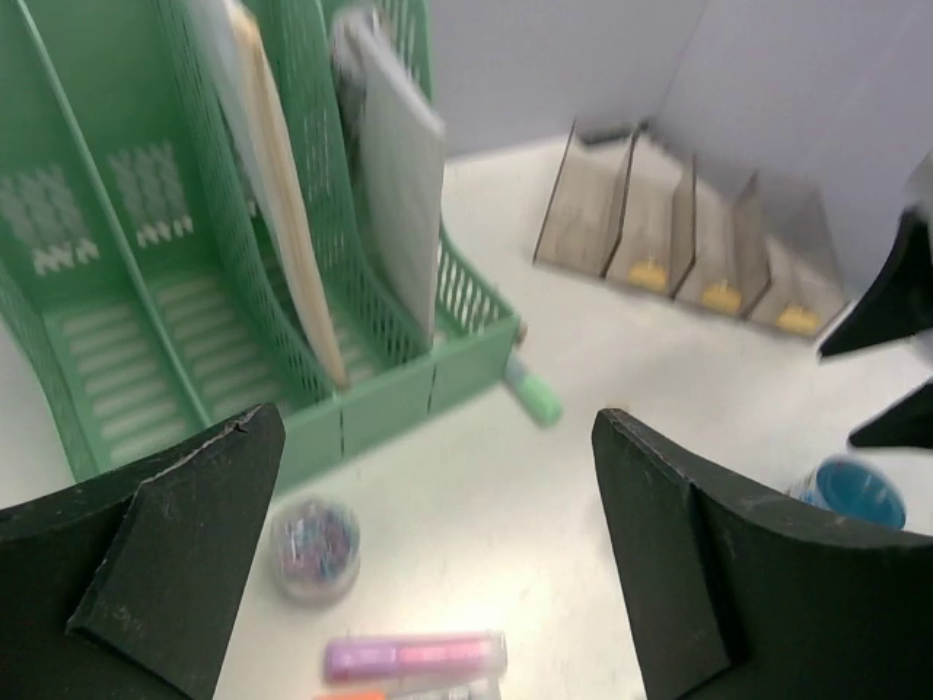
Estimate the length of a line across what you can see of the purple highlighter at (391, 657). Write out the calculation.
Actual size ≈ 11.8 cm
Edges: (325, 660), (506, 654)
Apparent size = √((506 − 325)² + (660 − 654)²) = 181 px
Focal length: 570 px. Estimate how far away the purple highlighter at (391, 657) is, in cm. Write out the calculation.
Depth = focal length × actual size ÷ apparent size = 570 × 11.8 ÷ 181 = 37.2 cm
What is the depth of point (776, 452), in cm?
52.0
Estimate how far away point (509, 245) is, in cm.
65.0
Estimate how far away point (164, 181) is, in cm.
47.3
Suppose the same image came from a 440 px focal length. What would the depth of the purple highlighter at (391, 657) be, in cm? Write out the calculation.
Depth = focal length × actual size ÷ apparent size = 440 × 11.8 ÷ 181 = 28.7 cm
